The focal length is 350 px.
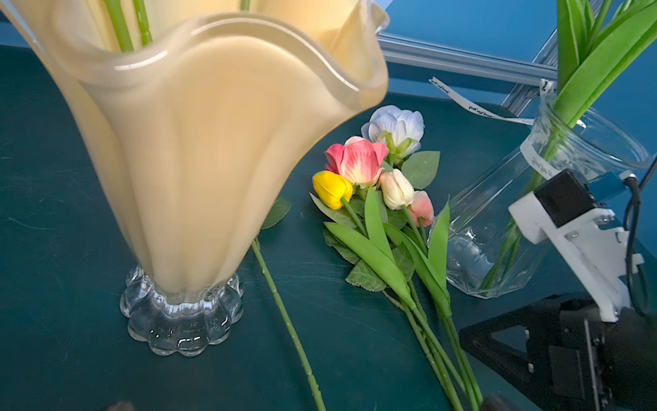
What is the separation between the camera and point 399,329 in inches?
12.46

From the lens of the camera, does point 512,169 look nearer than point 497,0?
Yes

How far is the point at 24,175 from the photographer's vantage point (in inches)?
10.94

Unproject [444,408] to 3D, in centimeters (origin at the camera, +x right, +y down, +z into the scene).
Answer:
(9.1, 15.0, 28.7)

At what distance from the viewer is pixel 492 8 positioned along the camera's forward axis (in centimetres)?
61.1

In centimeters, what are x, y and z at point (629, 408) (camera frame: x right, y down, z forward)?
(17.2, 10.9, 21.3)

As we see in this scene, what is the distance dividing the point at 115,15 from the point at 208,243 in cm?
9.9

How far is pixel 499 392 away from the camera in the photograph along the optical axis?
1.033 feet

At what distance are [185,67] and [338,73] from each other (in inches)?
1.58

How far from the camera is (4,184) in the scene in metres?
0.268

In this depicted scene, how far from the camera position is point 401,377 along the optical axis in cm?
29.0

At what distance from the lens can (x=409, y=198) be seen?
0.393 meters

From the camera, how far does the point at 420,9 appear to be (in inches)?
22.30

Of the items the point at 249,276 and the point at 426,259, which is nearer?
the point at 249,276

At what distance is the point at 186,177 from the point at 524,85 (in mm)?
794

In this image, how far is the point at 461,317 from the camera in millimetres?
350

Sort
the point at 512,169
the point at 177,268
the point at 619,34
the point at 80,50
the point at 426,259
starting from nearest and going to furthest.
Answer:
the point at 80,50 < the point at 177,268 < the point at 619,34 < the point at 512,169 < the point at 426,259

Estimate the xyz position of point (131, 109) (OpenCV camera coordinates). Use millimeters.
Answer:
(-50, -23, 86)

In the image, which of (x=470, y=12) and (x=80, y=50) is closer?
(x=80, y=50)

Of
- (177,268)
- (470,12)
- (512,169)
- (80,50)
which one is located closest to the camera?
(80,50)

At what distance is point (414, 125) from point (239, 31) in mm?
392

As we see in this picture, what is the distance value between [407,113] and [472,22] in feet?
0.960

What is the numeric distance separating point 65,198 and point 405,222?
0.319 m
